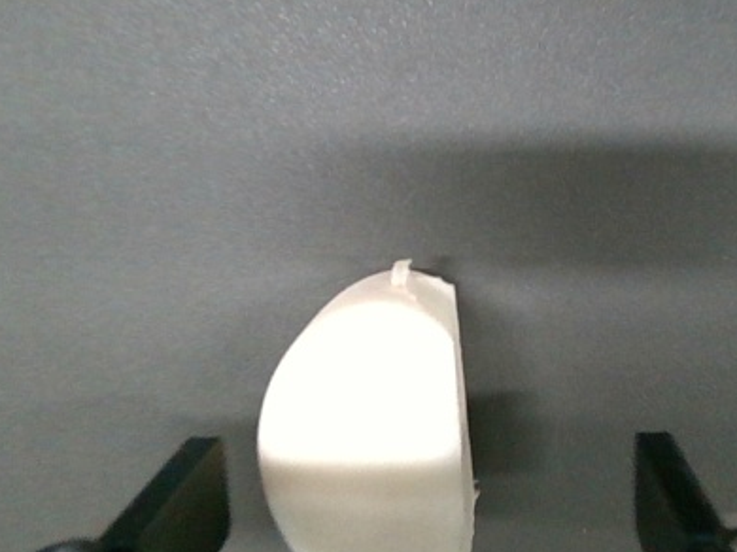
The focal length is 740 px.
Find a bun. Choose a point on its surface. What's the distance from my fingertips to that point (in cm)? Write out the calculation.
Where the fingertips would meet: at (434, 485), depth ≈ 16.4 cm
Bun: at (365, 456), depth ≈ 13.9 cm
Forward = object depth − fingertip depth = 13.9 − 16.4 = -2.5 cm
Right of the fingertips ≈ -1.2 cm
Down from the fingertips ≈ -1.5 cm
Total distance = √(forward² + right² + down²) = √((-2.5)² + (-1.2)² + (-1.5)²) = 3.2 cm
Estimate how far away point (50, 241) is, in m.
0.175
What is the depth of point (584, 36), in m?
0.167
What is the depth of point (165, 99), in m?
0.170
